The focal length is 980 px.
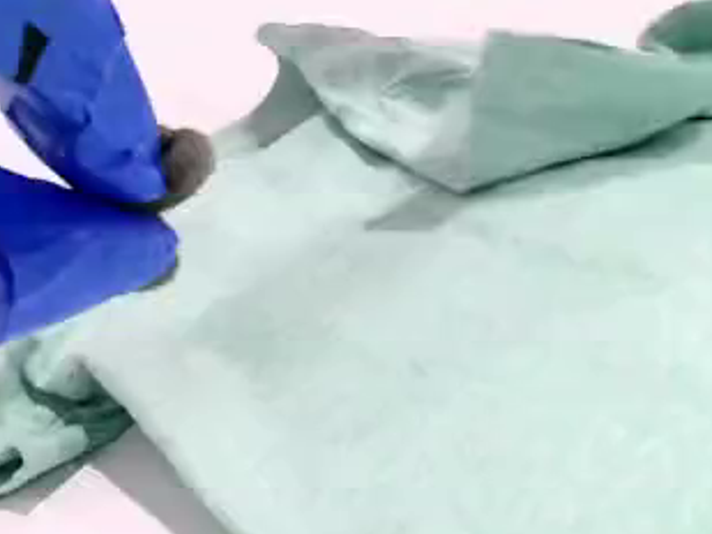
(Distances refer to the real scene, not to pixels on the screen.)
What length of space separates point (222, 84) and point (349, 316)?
8.46 inches

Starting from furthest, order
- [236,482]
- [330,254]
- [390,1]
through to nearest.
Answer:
[390,1] > [330,254] > [236,482]

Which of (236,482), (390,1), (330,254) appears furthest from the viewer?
(390,1)

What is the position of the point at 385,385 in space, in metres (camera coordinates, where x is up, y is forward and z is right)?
(-0.021, 0.163, 0.005)

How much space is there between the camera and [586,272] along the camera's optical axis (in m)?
0.187

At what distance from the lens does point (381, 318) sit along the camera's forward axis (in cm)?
18.0

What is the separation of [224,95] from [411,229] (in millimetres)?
168

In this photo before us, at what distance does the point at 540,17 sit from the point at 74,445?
0.267m

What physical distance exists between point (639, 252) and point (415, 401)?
0.199 ft

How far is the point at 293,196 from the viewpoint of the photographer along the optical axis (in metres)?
0.229

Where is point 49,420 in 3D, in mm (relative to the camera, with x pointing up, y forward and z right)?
(-29, 168, -53)

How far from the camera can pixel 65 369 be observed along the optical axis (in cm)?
17.0

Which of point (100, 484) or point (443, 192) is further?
point (443, 192)

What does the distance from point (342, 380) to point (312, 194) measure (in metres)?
0.076

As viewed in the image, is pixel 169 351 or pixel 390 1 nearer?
pixel 169 351

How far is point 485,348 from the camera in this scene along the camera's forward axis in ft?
0.554

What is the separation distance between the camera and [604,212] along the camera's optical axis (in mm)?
206

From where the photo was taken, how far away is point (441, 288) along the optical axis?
0.614 ft

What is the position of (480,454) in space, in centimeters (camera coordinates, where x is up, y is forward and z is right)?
(-3.0, 14.6, 1.8)

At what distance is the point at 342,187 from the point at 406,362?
7.5 cm

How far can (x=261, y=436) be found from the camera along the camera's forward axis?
15.5 cm

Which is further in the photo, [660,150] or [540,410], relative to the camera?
[660,150]

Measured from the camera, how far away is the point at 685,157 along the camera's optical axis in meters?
0.225
